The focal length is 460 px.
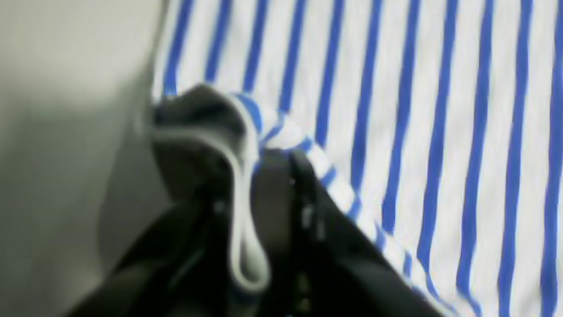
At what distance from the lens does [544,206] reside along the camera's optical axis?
198 mm

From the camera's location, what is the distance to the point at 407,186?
195 mm

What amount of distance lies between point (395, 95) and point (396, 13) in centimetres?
3.8

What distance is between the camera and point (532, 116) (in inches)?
8.16

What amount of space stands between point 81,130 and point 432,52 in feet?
0.503

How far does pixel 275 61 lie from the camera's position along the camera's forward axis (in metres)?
0.200

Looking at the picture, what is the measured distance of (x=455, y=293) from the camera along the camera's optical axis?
0.611ft

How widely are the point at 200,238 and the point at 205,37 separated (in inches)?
5.30

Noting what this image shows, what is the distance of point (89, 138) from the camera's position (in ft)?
0.613

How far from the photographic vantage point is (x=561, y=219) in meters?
0.198

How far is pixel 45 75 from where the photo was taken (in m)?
0.191

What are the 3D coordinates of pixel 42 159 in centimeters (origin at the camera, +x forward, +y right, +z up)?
(18.3, -9.7, 0.0)

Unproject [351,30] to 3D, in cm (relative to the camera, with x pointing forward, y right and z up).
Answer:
(20.7, 3.0, 5.5)

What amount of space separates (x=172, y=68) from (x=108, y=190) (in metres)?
0.058

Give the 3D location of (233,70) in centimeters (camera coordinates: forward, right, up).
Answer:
(19.8, -2.1, 3.7)

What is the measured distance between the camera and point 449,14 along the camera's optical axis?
21.4 cm

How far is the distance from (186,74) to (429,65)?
10.5cm

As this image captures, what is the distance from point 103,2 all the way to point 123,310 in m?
0.172
